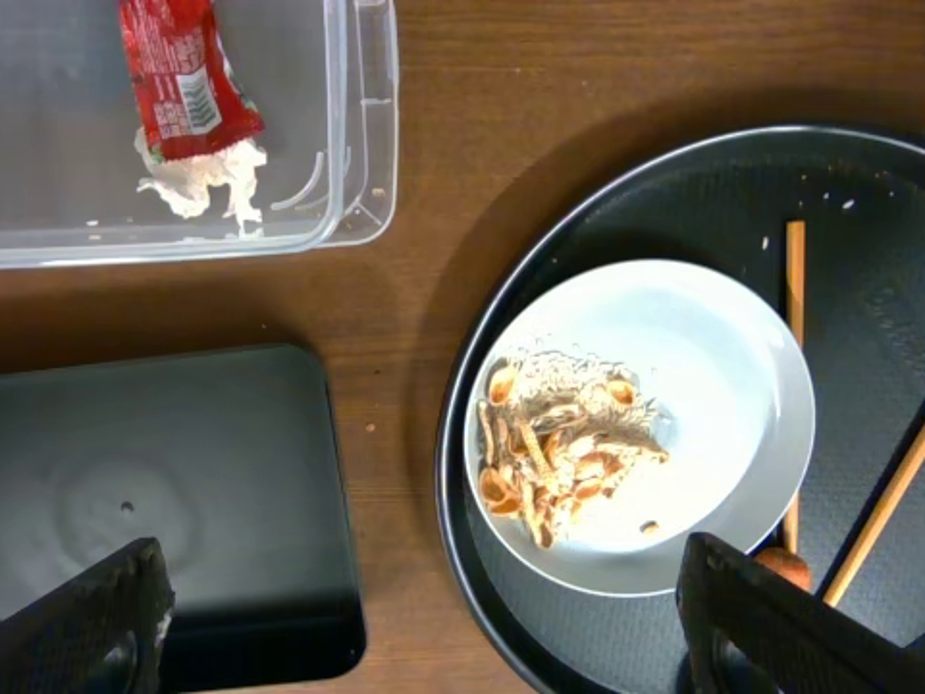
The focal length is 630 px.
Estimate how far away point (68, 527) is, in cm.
35.9
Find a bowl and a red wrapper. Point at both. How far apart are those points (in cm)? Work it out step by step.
Bowl: pixel (661, 317), depth ≈ 33.2 cm
Red wrapper: pixel (199, 116), depth ≈ 28.8 cm
Difference across the image ≈ 24.7 cm
Depth difference = 33.2 - 28.8 = 4.4 cm
Distance = √(difference across the image² + depth difference²) = √(24.7² + 4.4²) = 25.1 cm
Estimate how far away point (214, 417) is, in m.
0.348
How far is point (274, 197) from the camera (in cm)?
32.6
